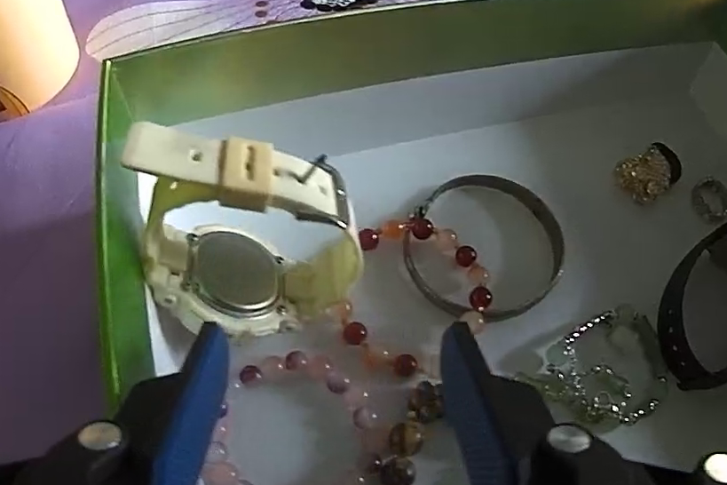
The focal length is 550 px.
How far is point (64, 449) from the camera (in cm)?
7.0
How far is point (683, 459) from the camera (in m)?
0.150
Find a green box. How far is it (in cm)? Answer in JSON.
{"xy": [225, 74], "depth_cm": 16.6}
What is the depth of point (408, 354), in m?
0.172
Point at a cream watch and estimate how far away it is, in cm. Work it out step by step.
Position in the image: (221, 274)
Edge pixels: (147, 222), (362, 259)
Apparent size = √((362 − 147)² + (259 − 222)²) = 218 px
Physical size ≈ 6.2 cm
Depth = focal length × physical size ÷ apparent size = 550 × 6.2 ÷ 218 = 15.6 cm
